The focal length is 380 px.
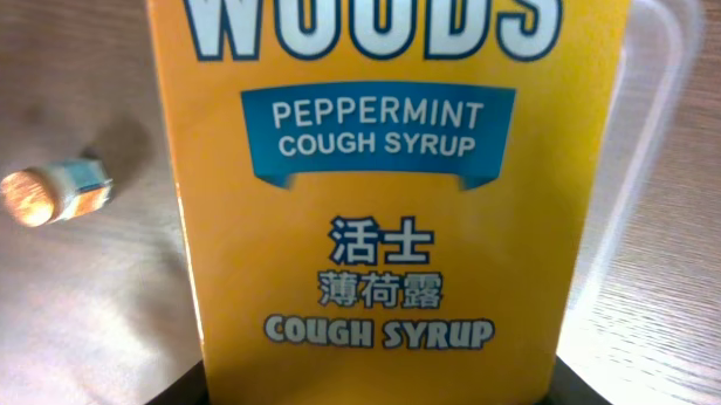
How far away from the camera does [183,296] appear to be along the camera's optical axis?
320 millimetres

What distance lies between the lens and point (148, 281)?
324 mm

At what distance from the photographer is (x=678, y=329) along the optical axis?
0.23 metres

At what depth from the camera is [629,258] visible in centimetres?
22.9

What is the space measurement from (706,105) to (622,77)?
44mm

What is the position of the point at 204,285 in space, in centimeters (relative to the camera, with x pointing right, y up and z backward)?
(-2.3, -1.2, -5.5)

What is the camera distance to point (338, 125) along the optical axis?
0.153ft

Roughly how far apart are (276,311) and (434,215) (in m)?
0.03

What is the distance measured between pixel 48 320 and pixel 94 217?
13.9cm

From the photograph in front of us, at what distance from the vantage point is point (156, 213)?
0.992 feet

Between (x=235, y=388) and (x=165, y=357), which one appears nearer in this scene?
(x=235, y=388)

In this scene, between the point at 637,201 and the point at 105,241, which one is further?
the point at 105,241

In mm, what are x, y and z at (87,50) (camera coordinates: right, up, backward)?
(-201, 112, -276)

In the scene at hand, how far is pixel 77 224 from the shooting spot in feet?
1.07

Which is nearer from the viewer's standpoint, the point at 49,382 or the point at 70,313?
the point at 70,313

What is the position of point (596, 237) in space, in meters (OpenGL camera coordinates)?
(0.143, -0.021, -0.230)

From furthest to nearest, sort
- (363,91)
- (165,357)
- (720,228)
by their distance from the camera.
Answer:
(165,357), (720,228), (363,91)

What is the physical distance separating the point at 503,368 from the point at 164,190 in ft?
0.97

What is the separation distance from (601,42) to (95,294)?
416mm

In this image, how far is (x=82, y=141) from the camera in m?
0.30

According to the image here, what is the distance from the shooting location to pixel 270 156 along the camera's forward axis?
48 millimetres

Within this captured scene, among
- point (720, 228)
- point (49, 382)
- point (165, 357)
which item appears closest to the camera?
point (720, 228)

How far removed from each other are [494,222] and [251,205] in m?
0.03
